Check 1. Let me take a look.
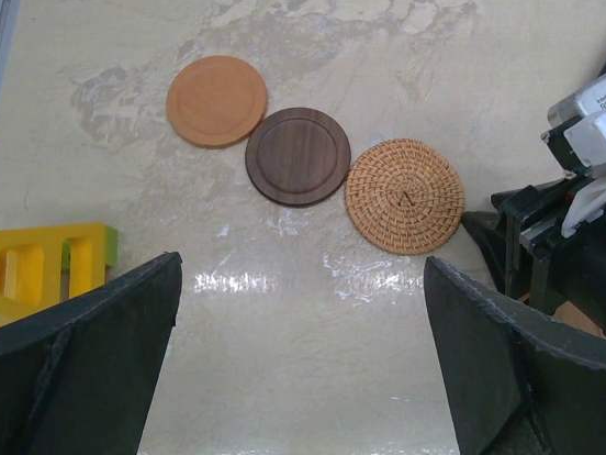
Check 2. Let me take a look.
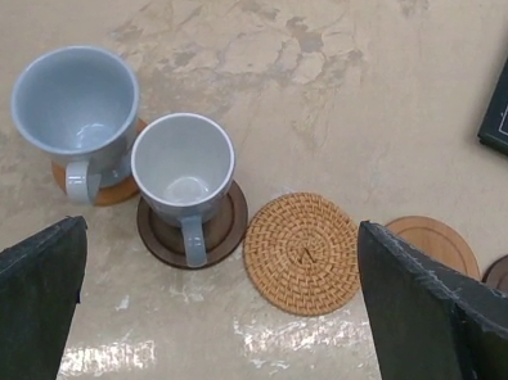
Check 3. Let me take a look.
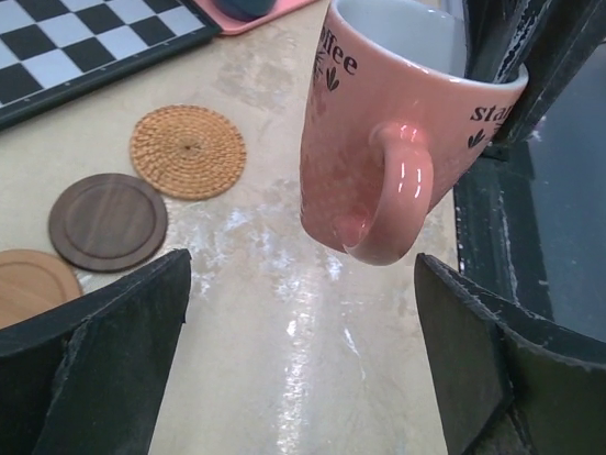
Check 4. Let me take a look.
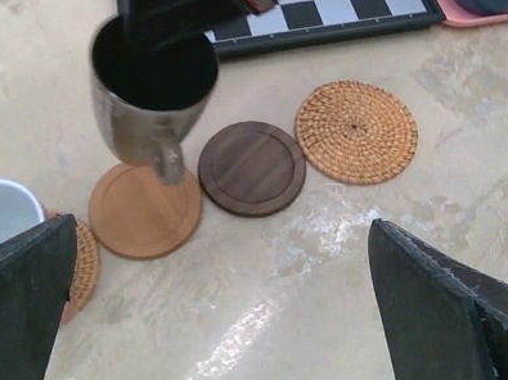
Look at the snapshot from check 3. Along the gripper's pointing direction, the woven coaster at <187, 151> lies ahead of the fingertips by 22.3 cm.
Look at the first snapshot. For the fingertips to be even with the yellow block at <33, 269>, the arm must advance 5.4 cm.
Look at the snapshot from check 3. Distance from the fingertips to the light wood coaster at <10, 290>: 27.1 cm.
